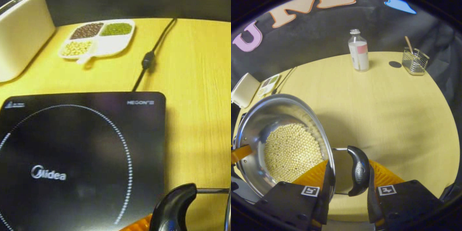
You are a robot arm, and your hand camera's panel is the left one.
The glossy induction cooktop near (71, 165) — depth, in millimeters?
226 mm
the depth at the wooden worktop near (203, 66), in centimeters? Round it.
34 cm
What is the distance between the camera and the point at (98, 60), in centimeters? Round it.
41 cm
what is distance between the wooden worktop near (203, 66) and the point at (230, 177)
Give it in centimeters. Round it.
23 cm
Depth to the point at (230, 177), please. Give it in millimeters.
213 mm
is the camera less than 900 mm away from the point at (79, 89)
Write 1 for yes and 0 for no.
1
